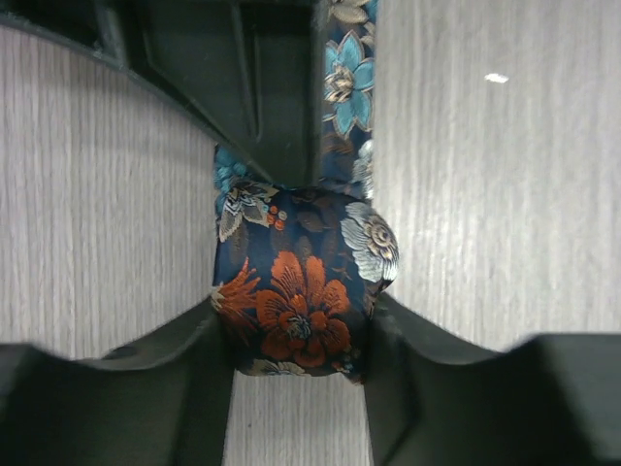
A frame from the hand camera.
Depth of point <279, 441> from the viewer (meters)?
Point <279, 441> sits about 0.172 meters away.

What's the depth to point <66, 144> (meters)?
Point <66, 144> sits about 0.168 meters away.

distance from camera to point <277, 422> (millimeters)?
I'd estimate 171 millimeters.

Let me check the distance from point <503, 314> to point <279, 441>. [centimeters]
I get 11.6 centimeters.

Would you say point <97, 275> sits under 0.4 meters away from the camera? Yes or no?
Yes

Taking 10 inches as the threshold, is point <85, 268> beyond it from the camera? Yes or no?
No

